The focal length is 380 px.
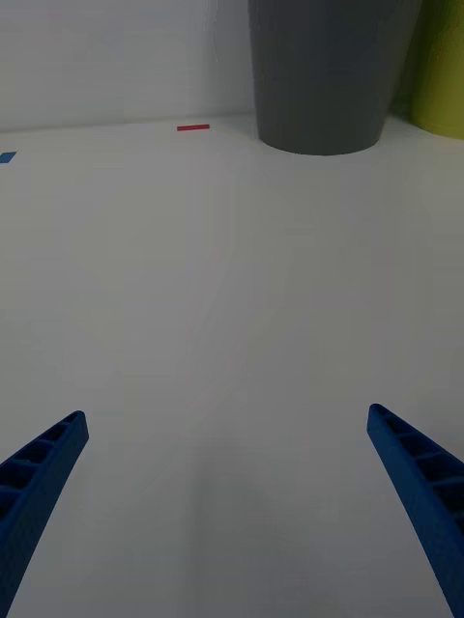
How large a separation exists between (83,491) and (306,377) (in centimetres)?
12.5

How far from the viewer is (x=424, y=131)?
48.3 cm

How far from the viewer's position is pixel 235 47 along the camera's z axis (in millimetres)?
503

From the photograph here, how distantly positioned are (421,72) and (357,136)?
0.142m

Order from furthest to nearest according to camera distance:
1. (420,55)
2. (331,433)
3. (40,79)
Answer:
(40,79)
(420,55)
(331,433)

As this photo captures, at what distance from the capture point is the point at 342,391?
20.4 cm

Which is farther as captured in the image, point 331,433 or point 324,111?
point 324,111

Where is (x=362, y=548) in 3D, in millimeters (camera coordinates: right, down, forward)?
(53, 95, 150)

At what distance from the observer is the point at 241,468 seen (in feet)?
0.577

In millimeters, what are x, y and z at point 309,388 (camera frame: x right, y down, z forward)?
(43, 42, 206)

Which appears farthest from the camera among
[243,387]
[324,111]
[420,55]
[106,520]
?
[420,55]

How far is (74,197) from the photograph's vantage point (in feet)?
1.260

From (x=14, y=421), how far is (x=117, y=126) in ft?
1.569

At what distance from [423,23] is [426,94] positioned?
79 millimetres

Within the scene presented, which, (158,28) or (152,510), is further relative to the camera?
(158,28)

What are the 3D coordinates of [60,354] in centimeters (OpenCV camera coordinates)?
(-10.4, 2.7, 23.1)

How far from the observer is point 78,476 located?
6.94 inches

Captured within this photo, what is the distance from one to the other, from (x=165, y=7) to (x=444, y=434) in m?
0.555

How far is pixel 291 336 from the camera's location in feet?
0.770

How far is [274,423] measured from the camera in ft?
0.631

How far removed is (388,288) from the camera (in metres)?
0.264

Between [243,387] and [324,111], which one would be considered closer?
[243,387]

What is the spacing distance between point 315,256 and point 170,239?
0.394ft
